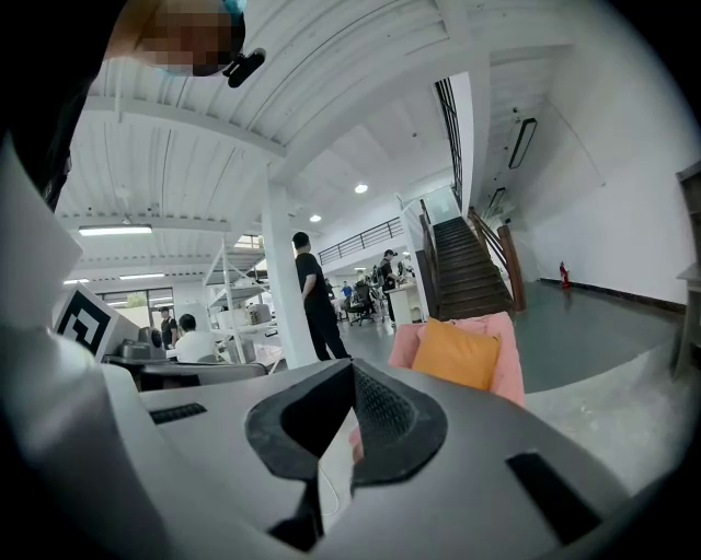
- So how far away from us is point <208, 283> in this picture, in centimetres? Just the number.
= 241.9
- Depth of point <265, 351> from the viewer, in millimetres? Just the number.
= 1748
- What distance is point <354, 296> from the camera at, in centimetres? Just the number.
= 423.9
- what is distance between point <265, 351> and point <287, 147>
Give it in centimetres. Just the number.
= 235.4
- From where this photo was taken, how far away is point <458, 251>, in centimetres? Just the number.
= 376.8
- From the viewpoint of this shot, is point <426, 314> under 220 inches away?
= yes
